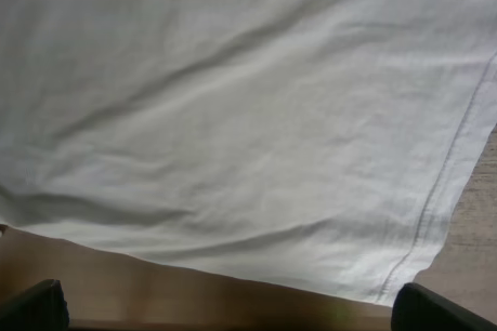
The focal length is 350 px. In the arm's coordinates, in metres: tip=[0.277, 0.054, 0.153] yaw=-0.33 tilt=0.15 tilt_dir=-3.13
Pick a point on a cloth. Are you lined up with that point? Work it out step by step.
Cloth: pixel (229, 127)
Spot straight below the gripper: (266, 111)
Offset right in the picture ≈ -0.025 m
Offset up in the picture ≈ -0.013 m
Picture right, in the arm's axes = (cos(yaw), sin(yaw)) = (cos(-0.33), sin(-0.33)) = (0.946, -0.324)
Picture up, in the arm's axes = (-sin(yaw), cos(yaw)) = (0.324, 0.946)
Move = offset right × picture right + offset up × picture up = -0.025 × (0.946, -0.324) + (-0.013) × (0.324, 0.946) = (-0.028, -0.004) m
New position = tip + move = (0.277, 0.054) + (-0.028, -0.004) = (0.249, 0.050) m
Distance to move = √((-0.028)² + (-0.004)²) = 0.028 m
Lined up (within 0.02 m)? 0.028 ≥ 0.02, so no
